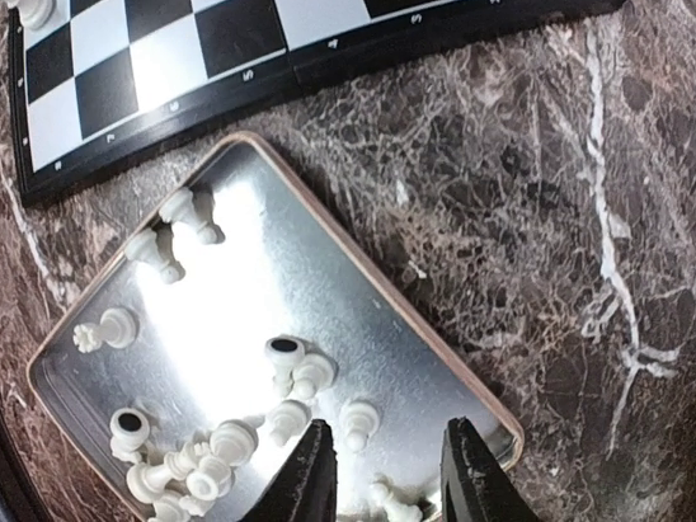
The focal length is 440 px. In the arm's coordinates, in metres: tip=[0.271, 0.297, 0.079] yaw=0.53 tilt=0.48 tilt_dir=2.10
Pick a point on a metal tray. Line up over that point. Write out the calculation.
Metal tray: pixel (287, 273)
Where the gripper would land: (389, 359)
Error right in the picture ≈ -0.039 m
Error up in the picture ≈ 0.034 m
Picture right, in the arm's axes = (cos(yaw), sin(yaw)) = (cos(0.53), sin(0.53)) = (0.863, 0.506)
Picture up, in the arm's axes = (-sin(yaw), cos(yaw)) = (-0.506, 0.863)
Move = error right · picture right + error up · picture up = -0.039 · (0.863, 0.506) + 0.034 · (-0.506, 0.863) = (-0.051, 0.010) m
Goal = tip + move = (0.271, 0.297) + (-0.051, 0.010) = (0.220, 0.307) m
Distance to move = √((-0.051)² + 0.010²) = 0.052 m
Lined up before the move (within 0.02 m)? 0.052 ≥ 0.02, so no
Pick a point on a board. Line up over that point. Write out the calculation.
Board: pixel (188, 19)
Where the gripper would land: (389, 359)
Error right in the picture ≈ -0.079 m
Error up in the picture ≈ 0.133 m
Picture right, in the arm's axes = (cos(yaw), sin(yaw)) = (cos(0.53), sin(0.53)) = (0.863, 0.506)
Picture up, in the arm's axes = (-sin(yaw), cos(yaw)) = (-0.506, 0.863)
Move = error right · picture right + error up · picture up = -0.079 · (0.863, 0.506) + 0.133 · (-0.506, 0.863) = (-0.135, 0.075) m
Goal = tip + move = (0.271, 0.297) + (-0.135, 0.075) = (0.136, 0.372) m
Distance to move = √((-0.135)² + 0.075²) = 0.154 m
Lined up before the move (within 0.02 m)? 0.154 ≥ 0.02, so no
